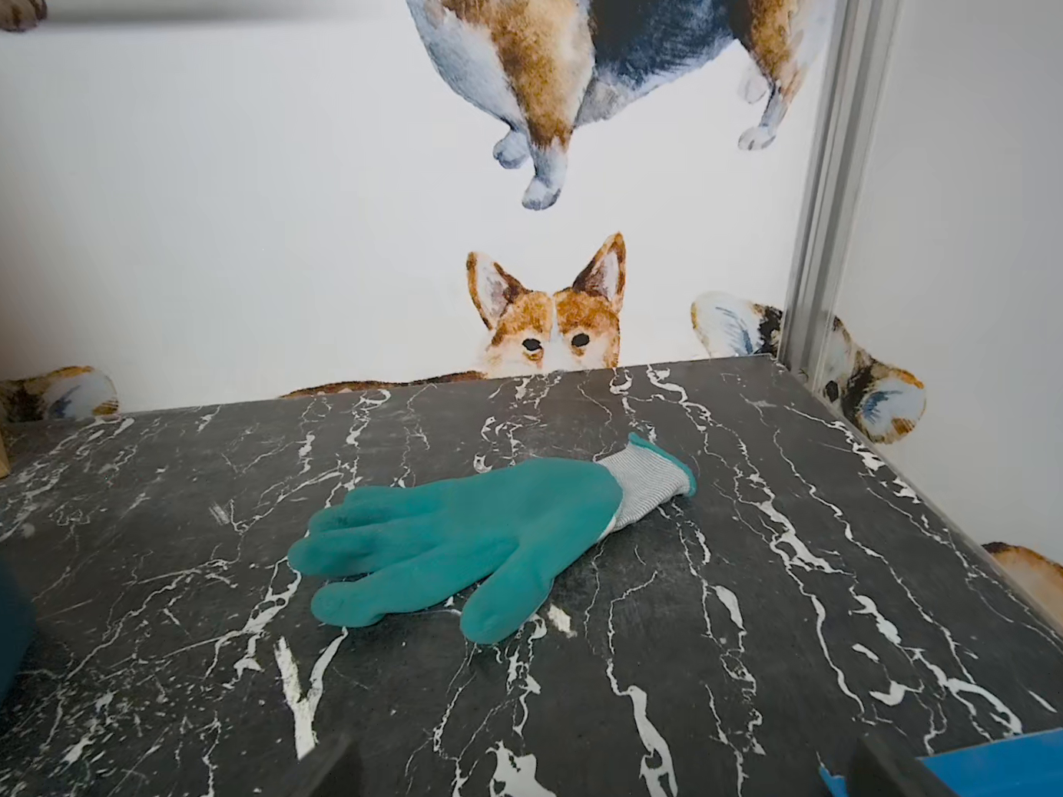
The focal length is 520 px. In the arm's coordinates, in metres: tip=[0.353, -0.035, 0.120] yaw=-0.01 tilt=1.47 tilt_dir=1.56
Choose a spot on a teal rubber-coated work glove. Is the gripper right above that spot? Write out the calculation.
Teal rubber-coated work glove: at (508, 526)
Spot straight below the gripper: below the picture
Error right in the picture ≈ -0.060 m
Error up in the picture ≈ 0.172 m
Picture right, in the arm's axes = (cos(yaw), sin(yaw)) = (cos(-0.01), sin(-0.01)) = (1.000, -0.010)
Picture up, in the arm's axes = (-sin(yaw), cos(yaw)) = (0.010, 1.000)
Move = error right × picture right + error up × picture up = -0.060 × (1.000, -0.010) + 0.172 × (0.010, 1.000) = (-0.058, 0.173) m
Target = tip + move = (0.353, -0.035) + (-0.058, 0.173) = (0.295, 0.138) m
Distance to move = √((-0.058)² + 0.173²) = 0.182 m
Lined up (within 0.02 m)? 0.182 ≥ 0.02, so no
